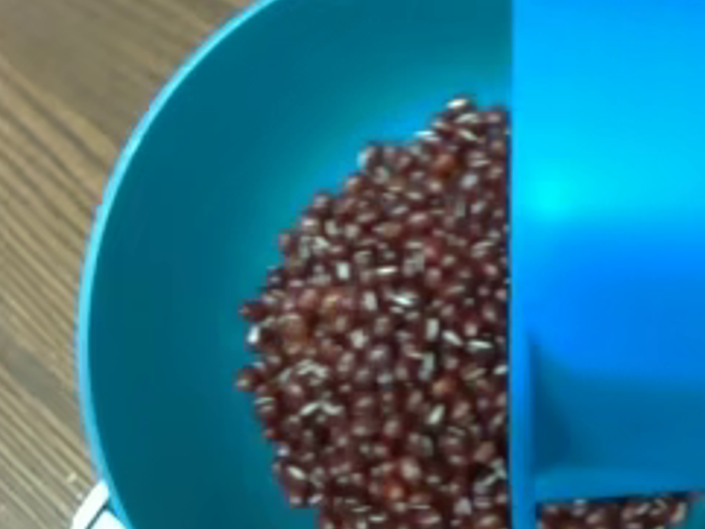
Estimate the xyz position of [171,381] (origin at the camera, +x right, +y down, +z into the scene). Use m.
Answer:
(-0.042, 0.029, 0.240)

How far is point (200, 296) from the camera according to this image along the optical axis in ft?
0.823

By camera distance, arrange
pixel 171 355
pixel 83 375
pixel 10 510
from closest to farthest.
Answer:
pixel 83 375 < pixel 171 355 < pixel 10 510

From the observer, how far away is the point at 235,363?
25.6 cm

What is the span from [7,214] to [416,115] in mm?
168

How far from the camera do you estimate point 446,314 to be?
0.791ft

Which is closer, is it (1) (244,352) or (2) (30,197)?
(1) (244,352)

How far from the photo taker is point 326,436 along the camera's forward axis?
0.807 feet

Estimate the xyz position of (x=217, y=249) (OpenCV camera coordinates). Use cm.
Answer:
(-3.2, -0.3, 25.3)

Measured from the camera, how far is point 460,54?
24.5 centimetres

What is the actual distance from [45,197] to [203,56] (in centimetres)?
15.4

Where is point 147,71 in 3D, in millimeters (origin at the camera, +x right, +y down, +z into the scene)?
(-66, -64, 350)

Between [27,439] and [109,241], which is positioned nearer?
[109,241]

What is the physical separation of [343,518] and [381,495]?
12mm

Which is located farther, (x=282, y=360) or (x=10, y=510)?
(x=10, y=510)

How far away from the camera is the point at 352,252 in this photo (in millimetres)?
254

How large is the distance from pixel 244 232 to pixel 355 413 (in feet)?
0.182

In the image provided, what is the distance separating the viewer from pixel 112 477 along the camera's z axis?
21.7cm

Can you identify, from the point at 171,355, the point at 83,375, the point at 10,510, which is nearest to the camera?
the point at 83,375

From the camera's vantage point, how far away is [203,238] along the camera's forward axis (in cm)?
24.8

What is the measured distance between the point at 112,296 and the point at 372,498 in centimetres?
7.8

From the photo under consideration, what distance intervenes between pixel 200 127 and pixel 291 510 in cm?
9.6

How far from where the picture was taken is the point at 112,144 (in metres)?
0.351
